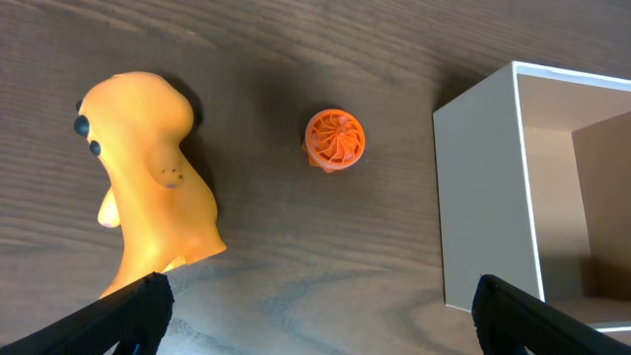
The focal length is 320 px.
Question: Left or right of the gripper: the orange toy at (333,144)?
Answer: right

